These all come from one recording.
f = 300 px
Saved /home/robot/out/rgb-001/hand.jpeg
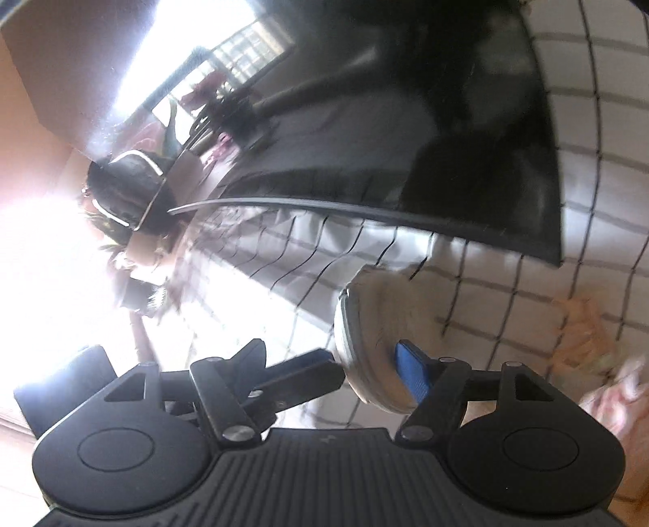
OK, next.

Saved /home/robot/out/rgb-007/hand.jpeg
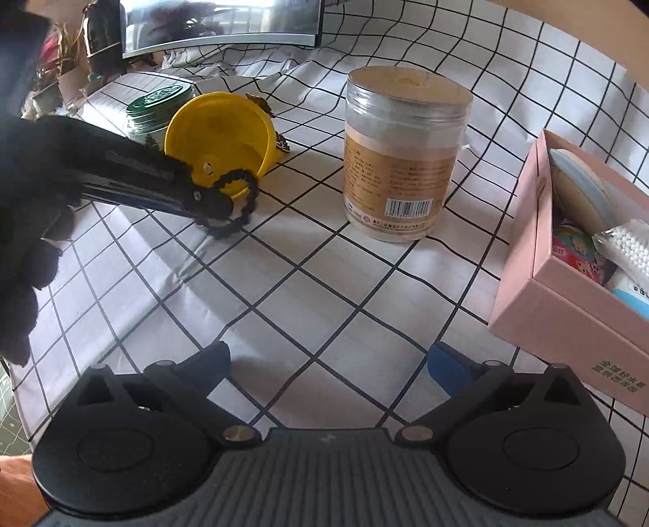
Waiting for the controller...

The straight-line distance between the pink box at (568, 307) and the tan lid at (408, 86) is 5.6 in.
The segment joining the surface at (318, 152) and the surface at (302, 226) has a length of 4.2 in.
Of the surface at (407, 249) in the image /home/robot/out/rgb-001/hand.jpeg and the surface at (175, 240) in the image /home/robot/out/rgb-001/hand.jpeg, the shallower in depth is the surface at (407, 249) in the image /home/robot/out/rgb-001/hand.jpeg.
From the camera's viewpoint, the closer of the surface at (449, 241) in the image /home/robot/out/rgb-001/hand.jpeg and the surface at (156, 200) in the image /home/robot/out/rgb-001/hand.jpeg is the surface at (449, 241) in the image /home/robot/out/rgb-001/hand.jpeg.
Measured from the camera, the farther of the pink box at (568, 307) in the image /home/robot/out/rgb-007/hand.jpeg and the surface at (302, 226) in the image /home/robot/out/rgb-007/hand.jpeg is the surface at (302, 226) in the image /home/robot/out/rgb-007/hand.jpeg.
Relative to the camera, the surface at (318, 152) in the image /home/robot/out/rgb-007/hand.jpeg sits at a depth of 10.8 in.
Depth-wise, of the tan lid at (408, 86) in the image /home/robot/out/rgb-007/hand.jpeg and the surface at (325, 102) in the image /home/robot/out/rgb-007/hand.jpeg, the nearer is the tan lid at (408, 86) in the image /home/robot/out/rgb-007/hand.jpeg.
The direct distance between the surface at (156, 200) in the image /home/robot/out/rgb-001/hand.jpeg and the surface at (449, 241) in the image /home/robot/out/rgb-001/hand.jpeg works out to 26.4 in.
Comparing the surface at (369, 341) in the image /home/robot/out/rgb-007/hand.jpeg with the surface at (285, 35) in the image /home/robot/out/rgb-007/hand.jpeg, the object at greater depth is the surface at (285, 35) in the image /home/robot/out/rgb-007/hand.jpeg.
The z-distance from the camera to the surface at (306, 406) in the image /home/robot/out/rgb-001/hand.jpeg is 10.0 in.
